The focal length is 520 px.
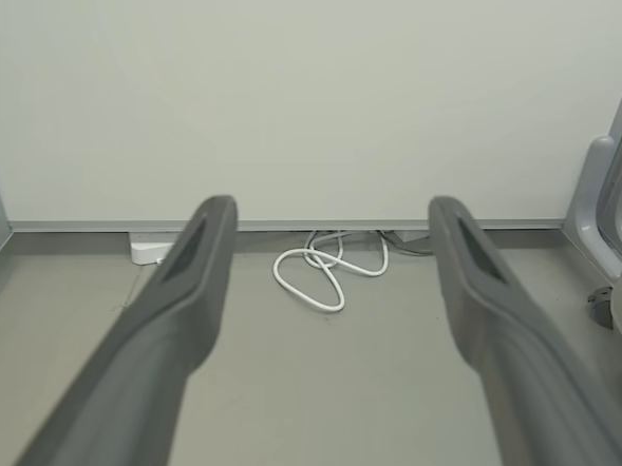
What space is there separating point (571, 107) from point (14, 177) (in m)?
0.83

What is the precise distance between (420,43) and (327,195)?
0.898 feet

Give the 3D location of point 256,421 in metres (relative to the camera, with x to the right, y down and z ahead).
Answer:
(-0.062, 0.221, 0.643)

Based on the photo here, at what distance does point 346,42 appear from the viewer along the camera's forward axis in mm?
672

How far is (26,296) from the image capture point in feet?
2.60

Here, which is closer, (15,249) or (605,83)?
(605,83)

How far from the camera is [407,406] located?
26.11 inches

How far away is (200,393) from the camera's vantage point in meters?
0.67

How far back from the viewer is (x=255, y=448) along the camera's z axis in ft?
2.02

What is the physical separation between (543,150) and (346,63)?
0.35 m

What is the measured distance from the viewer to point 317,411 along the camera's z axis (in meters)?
0.66

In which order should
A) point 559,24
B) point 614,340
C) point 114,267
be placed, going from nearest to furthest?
point 559,24
point 614,340
point 114,267

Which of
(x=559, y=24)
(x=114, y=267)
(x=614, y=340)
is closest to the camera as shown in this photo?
(x=559, y=24)

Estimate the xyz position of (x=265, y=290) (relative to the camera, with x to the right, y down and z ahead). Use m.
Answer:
(-0.067, 0.087, 0.822)

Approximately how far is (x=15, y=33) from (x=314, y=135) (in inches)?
15.97

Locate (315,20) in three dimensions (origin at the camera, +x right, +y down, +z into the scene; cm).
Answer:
(0.6, -27.8, 65.3)

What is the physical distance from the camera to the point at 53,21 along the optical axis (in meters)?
0.64

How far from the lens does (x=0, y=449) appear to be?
23.80 inches

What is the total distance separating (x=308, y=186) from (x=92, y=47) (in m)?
0.35

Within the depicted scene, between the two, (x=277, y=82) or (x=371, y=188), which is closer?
(x=277, y=82)

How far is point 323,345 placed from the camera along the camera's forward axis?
0.74 meters

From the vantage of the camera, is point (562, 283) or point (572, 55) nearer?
point (572, 55)

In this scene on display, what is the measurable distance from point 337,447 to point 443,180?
1.385 feet
